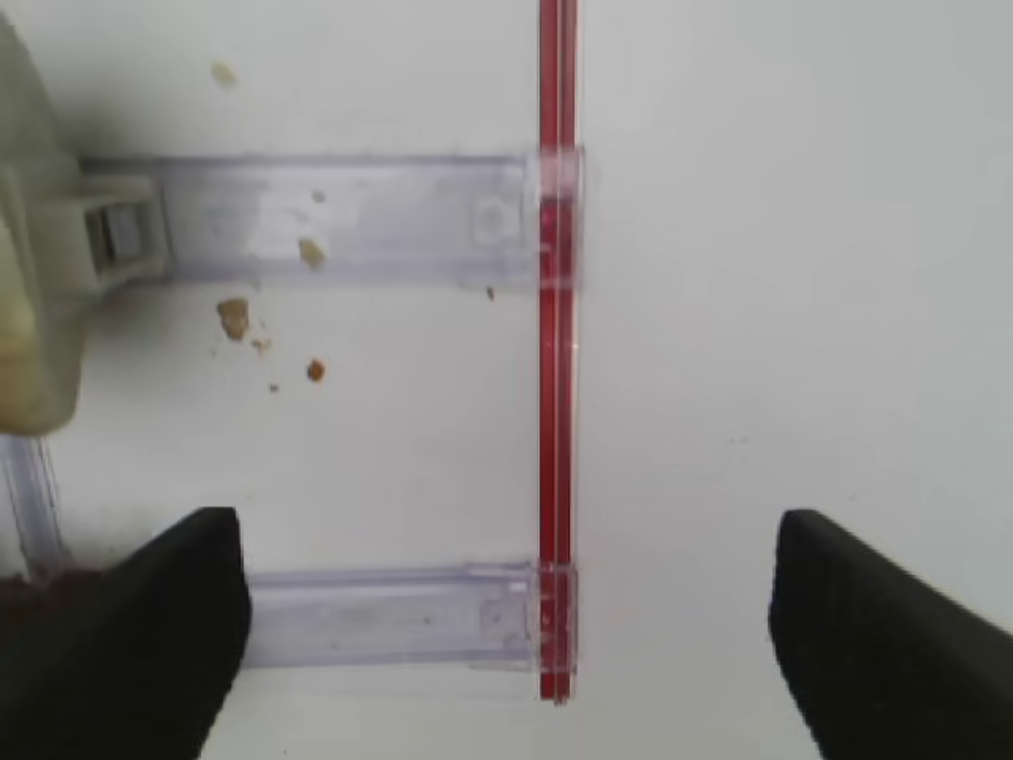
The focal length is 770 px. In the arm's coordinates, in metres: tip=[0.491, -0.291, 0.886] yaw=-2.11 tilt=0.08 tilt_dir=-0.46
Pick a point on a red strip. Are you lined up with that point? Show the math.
Red strip: at (554, 315)
Spot straight below the gripper: (509, 347)
Error right in the picture ≈ 0.013 m
Error up in the picture ≈ 0.009 m
Picture right, in the arm's axes = (cos(yaw), sin(yaw)) = (cos(-2.11), sin(-2.11)) = (-0.513, -0.858)
Picture up, in the arm's axes = (-sin(yaw), cos(yaw)) = (0.858, -0.513)
Move = error right * picture right + error up * picture up = 0.013 * (-0.513, -0.858) + 0.009 * (0.858, -0.513) = (0.001, -0.016) m
Goal = tip + move = (0.491, -0.291) + (0.001, -0.016) = (0.492, -0.307) m
Distance to move = sqrt(0.001^2 + (-0.016)^2) = 0.016 m
Lined up (within 0.02 m)? 0.016 < 0.02, so yes
